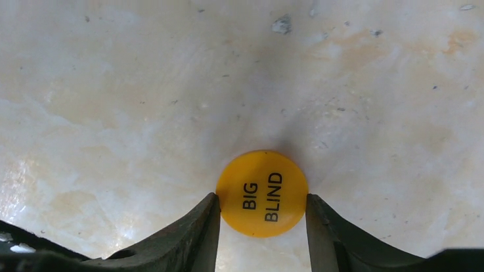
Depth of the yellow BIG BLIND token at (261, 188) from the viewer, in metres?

roughly 0.145 metres

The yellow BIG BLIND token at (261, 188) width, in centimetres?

roughly 4.7 centimetres

